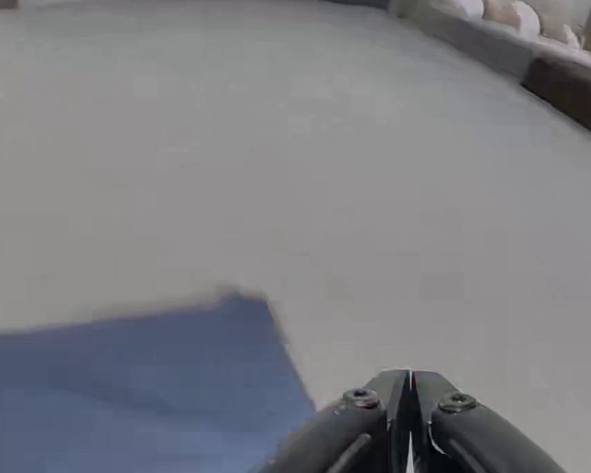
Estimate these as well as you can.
The spot at pixel (x=450, y=200) sits 0.333m from the camera.
The distance from the camera to the spot at pixel (x=550, y=53) comes out to 1.473m.
The scene depth at the spot at pixel (x=158, y=160) is 0.337m.
